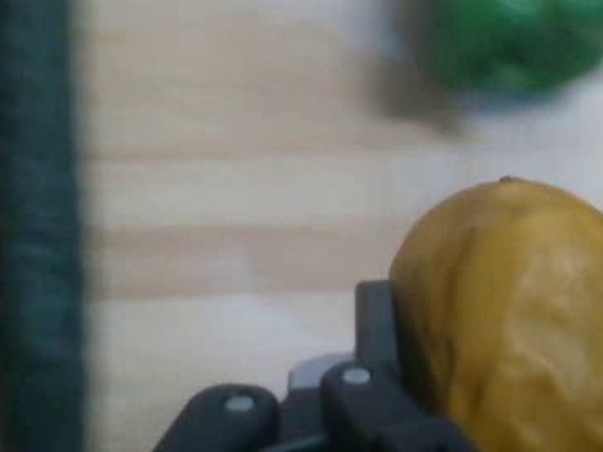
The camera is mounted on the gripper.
Between the fruit located at (545, 335) and the point at (247, 52), the one that comes first in depth is the fruit located at (545, 335).
The scene depth at the point at (188, 121) is three hundred fifty-three millimetres.
The distance between the lens and the point at (55, 370) is three hundred six millimetres.
The point at (569, 90) appears at a camera distance of three hundred sixty-nine millimetres.
The point at (241, 259) sits three hundred forty-three millimetres from the camera.
Looking at the point at (532, 423) and the point at (221, 202), the one further back is the point at (221, 202).
A straight line from the fruit located at (545, 335) to the point at (55, 370) would be one hundred ninety-three millimetres long.
